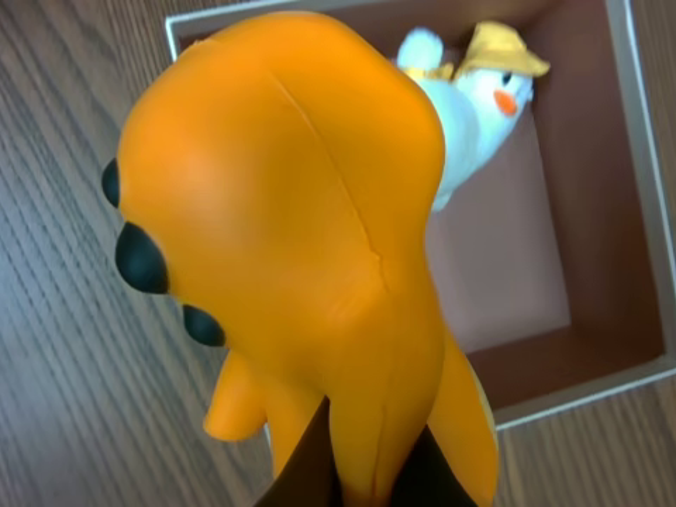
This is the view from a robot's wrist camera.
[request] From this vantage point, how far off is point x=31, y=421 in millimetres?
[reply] approx. 264 millimetres
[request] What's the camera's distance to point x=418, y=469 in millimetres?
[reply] approx. 62 millimetres
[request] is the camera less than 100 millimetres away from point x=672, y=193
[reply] no
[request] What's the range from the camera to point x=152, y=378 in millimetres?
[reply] approx. 268 millimetres
